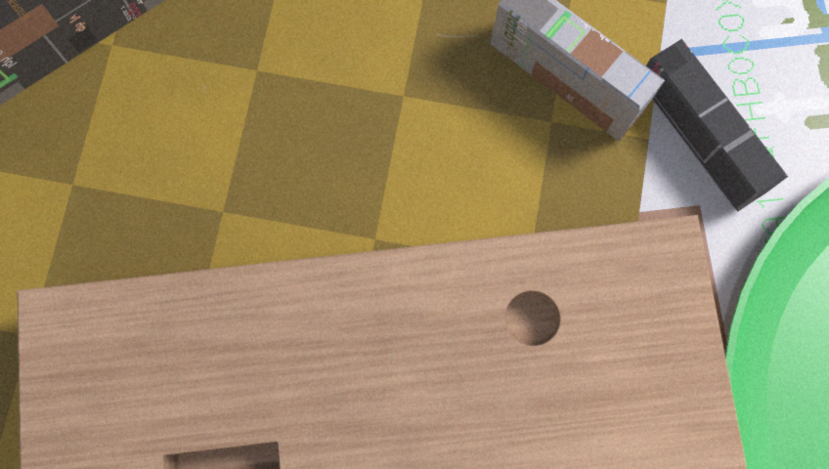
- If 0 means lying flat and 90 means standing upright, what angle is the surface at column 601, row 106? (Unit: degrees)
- about 90 deg
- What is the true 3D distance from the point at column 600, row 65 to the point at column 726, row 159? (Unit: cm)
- about 4.8cm
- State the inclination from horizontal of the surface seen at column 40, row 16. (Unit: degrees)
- about 90 deg
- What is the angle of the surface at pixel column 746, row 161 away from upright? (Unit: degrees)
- about 90 deg
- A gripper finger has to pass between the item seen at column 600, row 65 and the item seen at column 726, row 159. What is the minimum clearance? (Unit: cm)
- about 0.6cm
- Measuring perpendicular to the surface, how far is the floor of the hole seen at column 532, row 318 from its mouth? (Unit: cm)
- about 1.0cm
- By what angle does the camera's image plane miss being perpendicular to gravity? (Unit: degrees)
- about 14 deg
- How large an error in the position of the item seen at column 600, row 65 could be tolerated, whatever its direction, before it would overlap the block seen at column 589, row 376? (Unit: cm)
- about 3.3cm
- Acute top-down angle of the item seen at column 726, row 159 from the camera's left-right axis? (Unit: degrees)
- about 57 deg
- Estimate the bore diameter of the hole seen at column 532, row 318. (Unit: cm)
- about 1.5cm
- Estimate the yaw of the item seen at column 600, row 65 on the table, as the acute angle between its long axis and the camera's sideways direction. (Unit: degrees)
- about 40 deg
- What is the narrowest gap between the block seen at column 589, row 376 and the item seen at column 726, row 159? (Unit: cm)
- about 2.3cm
